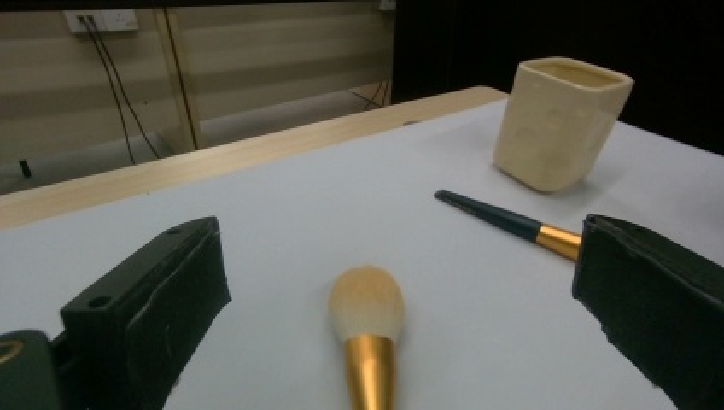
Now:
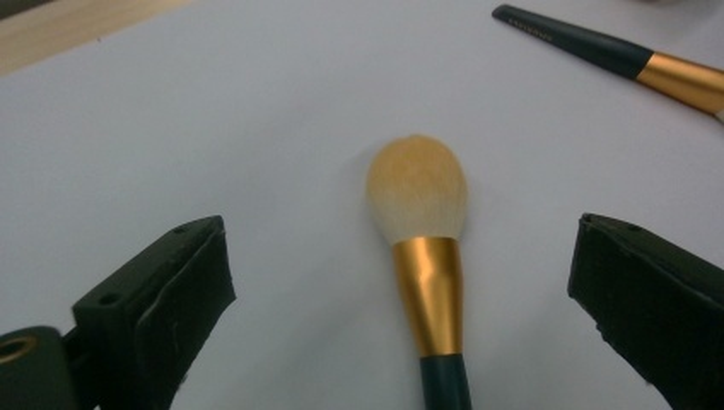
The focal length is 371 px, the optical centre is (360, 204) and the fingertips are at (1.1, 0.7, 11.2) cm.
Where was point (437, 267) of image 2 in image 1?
[377, 358]
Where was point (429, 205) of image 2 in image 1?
[372, 311]
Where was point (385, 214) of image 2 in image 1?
[338, 317]
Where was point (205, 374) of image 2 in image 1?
out of view
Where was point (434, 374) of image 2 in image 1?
out of view
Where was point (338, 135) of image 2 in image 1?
[312, 268]
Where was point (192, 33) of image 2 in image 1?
[215, 193]
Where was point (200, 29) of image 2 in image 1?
[221, 191]
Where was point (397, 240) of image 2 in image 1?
[346, 337]
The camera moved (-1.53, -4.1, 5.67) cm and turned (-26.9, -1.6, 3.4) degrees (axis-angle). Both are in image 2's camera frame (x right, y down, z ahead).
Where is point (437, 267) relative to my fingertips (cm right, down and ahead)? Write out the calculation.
Match in image 1: (377, 358)
Lens distortion: small
Without the rotation = (377, 358) rotated by (26.9, 1.6, -3.4) degrees = (389, 174)
Parallax in y = 174 - 267 = -93 px
Pixels from centre = 174 - 204 = -30 px
Depth = (focal length · move down - pixels from centre · move ahead) / parallax = (371 · (-4.1) - (-30) · 5.67) / (-93) = (-1521.1 - (-170.1)) / (-93) = -1351 / (-93) = 14.5 cm
Right of the camera = (x - centre x) · depth / focal length = (437 - 360) · 14.5 / 371 = 3.0 cm
Down from the camera = (y - centre y) · depth / focal length = (267 - 204) · 14.5 / 371 = 2.5 cm
Offset = (right, down, depth) - fingertips = (3.0, 2.5, 14.5) - (1.1, 0.7, 11.2) = (1.9, 1.8, 3.3) cm
Between the fingers? no
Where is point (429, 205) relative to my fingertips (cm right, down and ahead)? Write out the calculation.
Match in image 1: (372, 311)
Lens distortion: small
Without the rotation = (372, 311) rotated by (26.9, 1.6, -3.4) degrees = (383, 132)
Parallax in y = 132 - 205 = -73 px
Pixels from centre = 132 - 204 = -72 px
Depth = (focal length · move down - pixels from centre · move ahead) / parallax = (371 · (-4.1) - (-72) · 5.67) / (-73) = (-1521.1 - (-408.24)) / (-73) = -1112.86 / (-73) = 15.2 cm
Right of the camera = (x - centre x) · depth / focal length = (429 - 360) · 15.2 / 371 = 2.8 cm
Down from the camera = (y - centre y) · depth / focal length = (205 - 204) · 15.2 / 371 = 0.0 cm
Offset = (right, down, depth) - fingertips = (2.8, 0.0, 15.2) - (1.1, 0.7, 11.2) = (1.7, -0.7, 4.0) cm
Between the fingers? no
